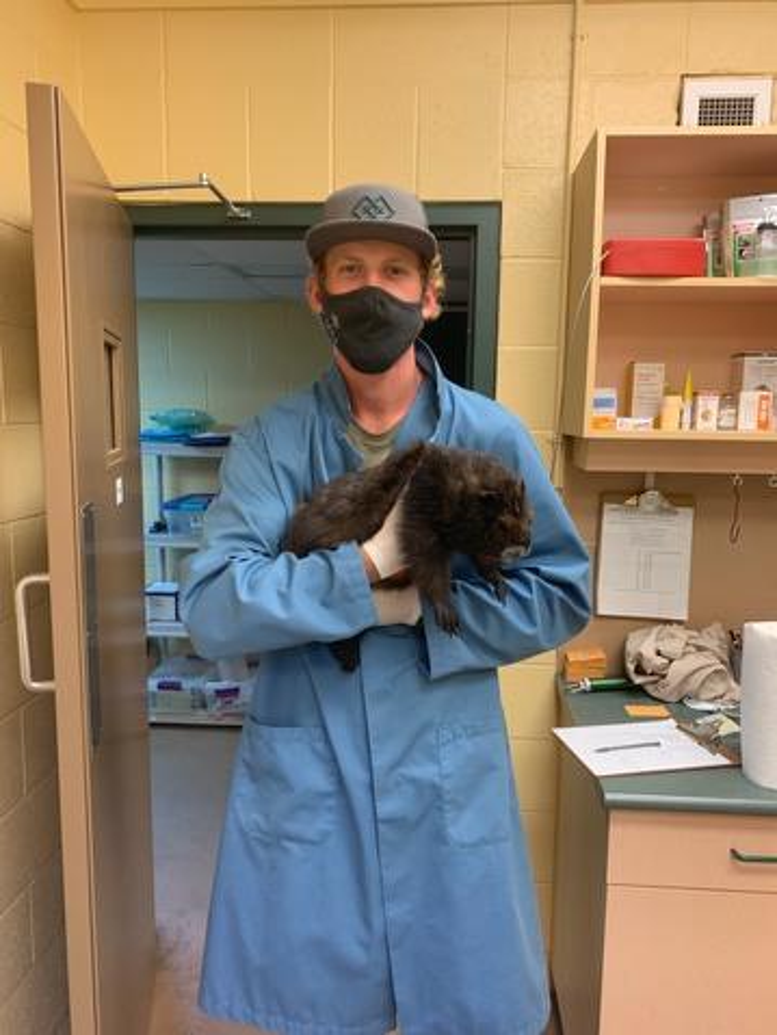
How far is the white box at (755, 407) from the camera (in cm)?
174.4
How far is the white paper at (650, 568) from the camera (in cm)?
201.4
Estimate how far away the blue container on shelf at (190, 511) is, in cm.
403.1
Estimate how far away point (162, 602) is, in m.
3.934
